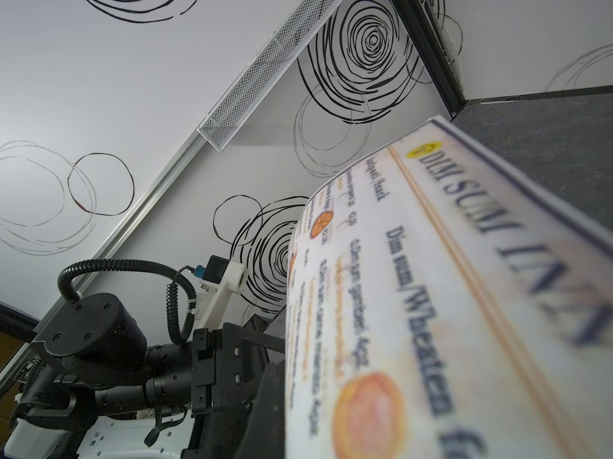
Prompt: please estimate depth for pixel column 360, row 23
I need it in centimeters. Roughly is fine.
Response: The depth is 56 centimeters.

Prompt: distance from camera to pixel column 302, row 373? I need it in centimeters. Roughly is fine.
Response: I'd estimate 7 centimeters.

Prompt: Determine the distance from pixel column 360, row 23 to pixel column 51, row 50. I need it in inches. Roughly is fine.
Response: It comes to 23 inches.

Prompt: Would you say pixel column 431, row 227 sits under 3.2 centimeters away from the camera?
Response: No.

